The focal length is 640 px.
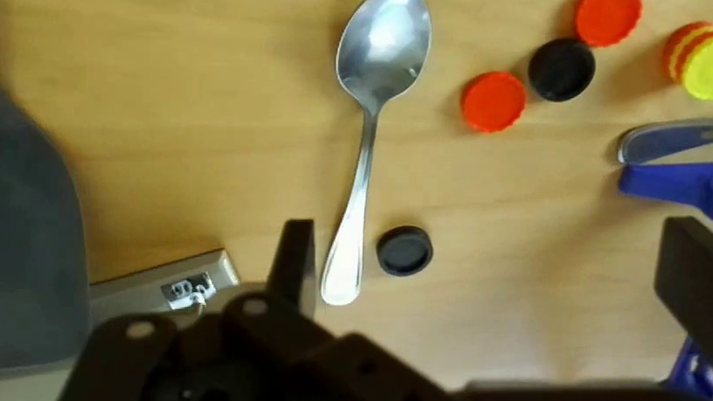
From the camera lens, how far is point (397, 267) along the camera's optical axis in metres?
0.367

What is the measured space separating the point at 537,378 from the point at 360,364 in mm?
395

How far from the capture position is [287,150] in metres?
0.317

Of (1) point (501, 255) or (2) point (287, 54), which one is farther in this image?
(1) point (501, 255)

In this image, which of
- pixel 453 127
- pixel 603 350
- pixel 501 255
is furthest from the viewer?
pixel 603 350

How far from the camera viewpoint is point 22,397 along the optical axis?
33.3 centimetres

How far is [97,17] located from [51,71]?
0.033 metres

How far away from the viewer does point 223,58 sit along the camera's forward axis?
0.933ft

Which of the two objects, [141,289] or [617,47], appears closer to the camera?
[617,47]

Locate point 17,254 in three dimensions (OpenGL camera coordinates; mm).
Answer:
(-153, -24, -296)

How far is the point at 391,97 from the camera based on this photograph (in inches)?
12.00

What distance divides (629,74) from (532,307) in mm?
163

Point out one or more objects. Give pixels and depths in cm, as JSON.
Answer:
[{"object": "black chip", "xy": [405, 252], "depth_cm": 35.9}]

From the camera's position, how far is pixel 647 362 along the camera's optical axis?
1.502 ft

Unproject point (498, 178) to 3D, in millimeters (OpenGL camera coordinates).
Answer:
(77, 12, -346)

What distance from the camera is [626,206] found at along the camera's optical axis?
1.213 feet

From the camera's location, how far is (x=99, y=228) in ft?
1.080

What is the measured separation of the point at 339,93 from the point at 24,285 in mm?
170
